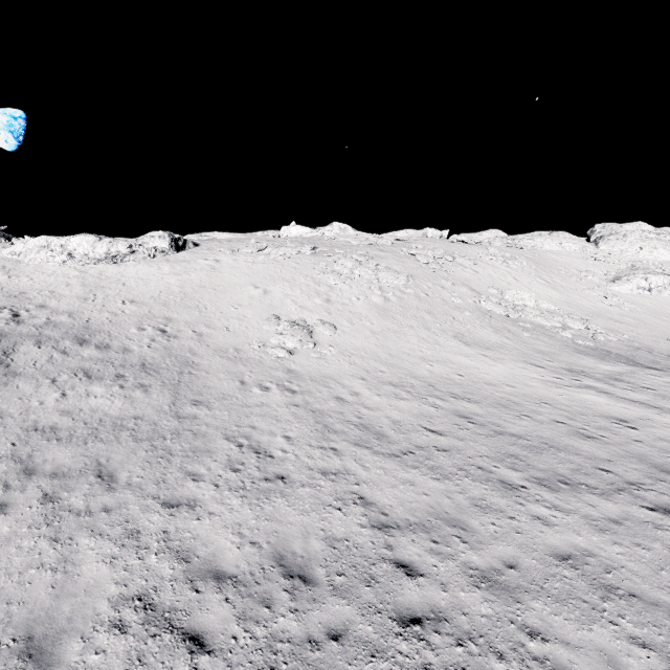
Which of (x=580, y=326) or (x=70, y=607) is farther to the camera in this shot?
(x=580, y=326)

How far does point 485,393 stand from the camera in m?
15.9

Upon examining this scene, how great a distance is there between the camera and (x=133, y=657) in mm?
5238

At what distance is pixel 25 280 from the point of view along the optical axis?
24016 millimetres

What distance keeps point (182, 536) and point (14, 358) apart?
1244 cm

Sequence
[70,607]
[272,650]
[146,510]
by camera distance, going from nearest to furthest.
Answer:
[272,650]
[70,607]
[146,510]

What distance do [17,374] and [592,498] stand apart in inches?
791

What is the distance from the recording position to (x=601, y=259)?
4678cm

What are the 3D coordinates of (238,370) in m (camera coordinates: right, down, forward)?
(-4.52, 1.64, 15.63)

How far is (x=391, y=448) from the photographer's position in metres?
11.2

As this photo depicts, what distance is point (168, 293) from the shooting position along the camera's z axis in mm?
23578

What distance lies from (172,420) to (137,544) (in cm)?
500

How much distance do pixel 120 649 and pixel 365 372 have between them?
12.9 m

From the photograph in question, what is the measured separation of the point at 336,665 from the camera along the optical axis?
5.34 m

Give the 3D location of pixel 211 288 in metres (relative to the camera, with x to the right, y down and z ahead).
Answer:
(-9.17, -3.47, 24.98)

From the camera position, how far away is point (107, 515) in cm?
770

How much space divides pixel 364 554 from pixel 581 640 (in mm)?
4023

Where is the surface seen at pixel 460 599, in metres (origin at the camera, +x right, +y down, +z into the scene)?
(2.43, 5.14, 6.52)

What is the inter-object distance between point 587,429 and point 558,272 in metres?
34.2

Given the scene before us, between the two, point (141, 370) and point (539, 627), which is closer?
point (539, 627)

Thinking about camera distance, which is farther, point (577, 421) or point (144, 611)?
point (577, 421)

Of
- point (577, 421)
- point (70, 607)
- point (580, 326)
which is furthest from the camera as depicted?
point (580, 326)

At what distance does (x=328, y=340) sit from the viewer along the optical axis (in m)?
19.5
